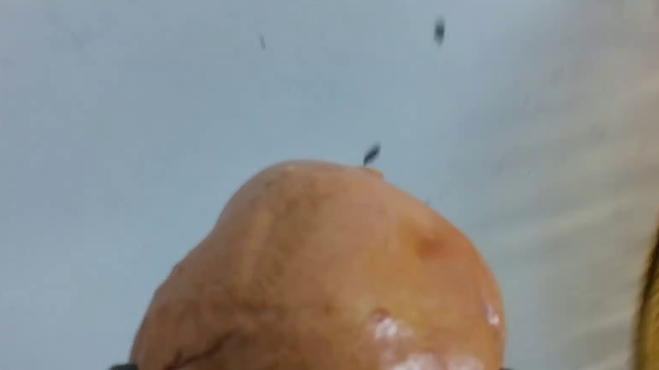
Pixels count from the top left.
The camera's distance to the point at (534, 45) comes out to 0.201 meters.
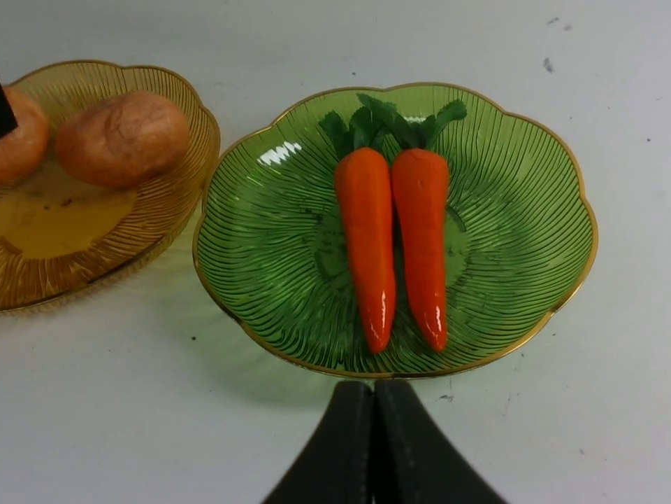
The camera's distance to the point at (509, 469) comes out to 0.334 meters.
